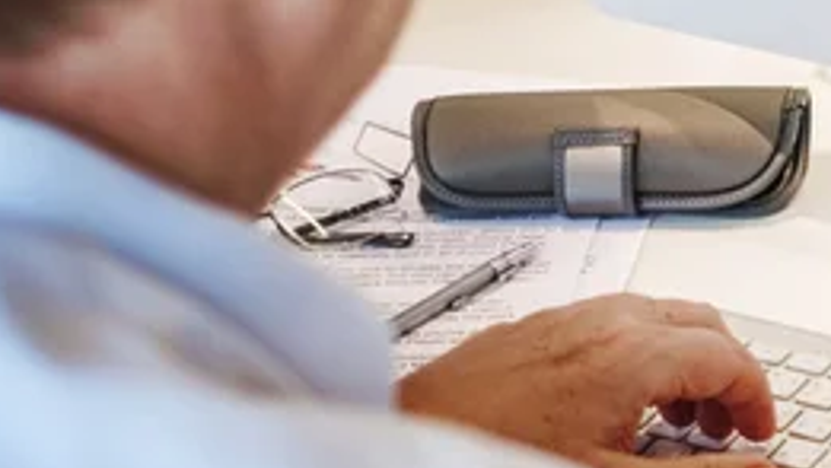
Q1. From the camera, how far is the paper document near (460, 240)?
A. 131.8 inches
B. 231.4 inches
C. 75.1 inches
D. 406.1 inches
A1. C

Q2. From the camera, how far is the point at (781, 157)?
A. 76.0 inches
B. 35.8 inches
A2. A

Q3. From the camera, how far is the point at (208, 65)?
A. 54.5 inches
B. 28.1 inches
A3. A

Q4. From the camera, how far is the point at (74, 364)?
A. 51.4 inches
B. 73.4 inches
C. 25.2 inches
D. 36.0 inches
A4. A

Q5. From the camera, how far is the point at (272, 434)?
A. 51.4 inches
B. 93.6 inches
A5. A

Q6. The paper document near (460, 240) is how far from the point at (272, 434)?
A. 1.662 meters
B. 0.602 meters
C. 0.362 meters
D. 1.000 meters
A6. B

